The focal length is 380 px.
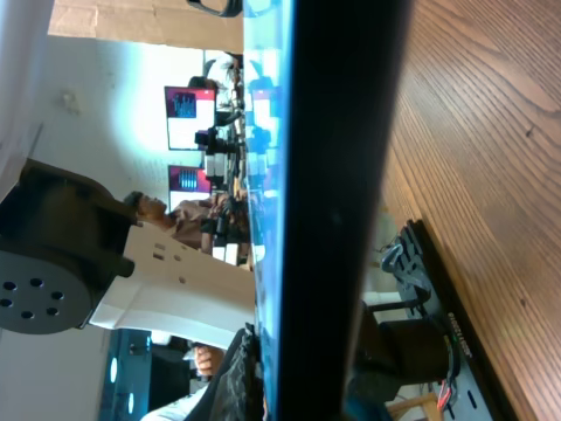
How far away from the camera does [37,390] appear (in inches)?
136.95

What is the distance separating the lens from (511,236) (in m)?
0.340

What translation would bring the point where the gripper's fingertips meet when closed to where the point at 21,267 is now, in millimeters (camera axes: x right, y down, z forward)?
(-142, -3, 112)

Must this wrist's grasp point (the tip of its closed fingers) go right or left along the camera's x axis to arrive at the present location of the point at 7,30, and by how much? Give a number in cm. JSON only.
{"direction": "left", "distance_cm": 12.2}

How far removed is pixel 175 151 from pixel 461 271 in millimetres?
2832

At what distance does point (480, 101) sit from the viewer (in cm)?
37.7

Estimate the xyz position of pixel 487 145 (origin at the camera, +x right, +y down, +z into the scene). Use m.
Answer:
(0.202, -0.063, 0.368)

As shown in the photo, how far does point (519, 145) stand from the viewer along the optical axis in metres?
0.332

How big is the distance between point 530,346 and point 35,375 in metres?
4.303

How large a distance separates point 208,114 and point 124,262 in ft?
8.732

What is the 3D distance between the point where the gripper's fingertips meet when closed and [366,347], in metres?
0.279

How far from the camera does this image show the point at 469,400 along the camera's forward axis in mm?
348

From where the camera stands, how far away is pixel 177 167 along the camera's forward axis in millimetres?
3075

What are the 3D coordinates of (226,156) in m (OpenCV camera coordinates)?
(-0.376, -0.376, 2.627)

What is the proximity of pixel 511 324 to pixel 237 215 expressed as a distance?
162.5 centimetres

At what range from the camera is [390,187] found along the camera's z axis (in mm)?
559

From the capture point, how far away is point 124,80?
381.0 cm

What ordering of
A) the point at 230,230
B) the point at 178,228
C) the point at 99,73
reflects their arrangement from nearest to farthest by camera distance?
the point at 230,230, the point at 178,228, the point at 99,73

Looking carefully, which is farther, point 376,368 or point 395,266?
point 395,266

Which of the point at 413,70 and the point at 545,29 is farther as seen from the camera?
the point at 413,70

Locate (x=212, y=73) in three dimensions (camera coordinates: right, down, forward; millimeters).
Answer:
(-685, -1375, 3786)

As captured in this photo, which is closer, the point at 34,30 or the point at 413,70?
the point at 34,30

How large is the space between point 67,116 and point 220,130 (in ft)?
7.643

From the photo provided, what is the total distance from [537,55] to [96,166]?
4241mm

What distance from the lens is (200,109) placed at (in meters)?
2.758

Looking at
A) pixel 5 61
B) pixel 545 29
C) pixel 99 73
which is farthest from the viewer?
pixel 99 73

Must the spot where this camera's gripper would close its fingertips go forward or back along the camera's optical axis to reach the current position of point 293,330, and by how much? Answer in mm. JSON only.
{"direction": "back", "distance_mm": 44}
